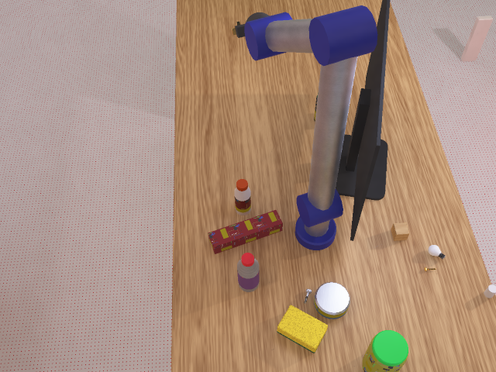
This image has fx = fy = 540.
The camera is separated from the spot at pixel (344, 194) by 4.9 ft.
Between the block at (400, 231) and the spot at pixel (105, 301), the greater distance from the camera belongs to the spot at pixel (105, 301).
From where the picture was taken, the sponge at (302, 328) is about 4.1 ft away.
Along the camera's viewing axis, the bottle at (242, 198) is 4.6 ft out.
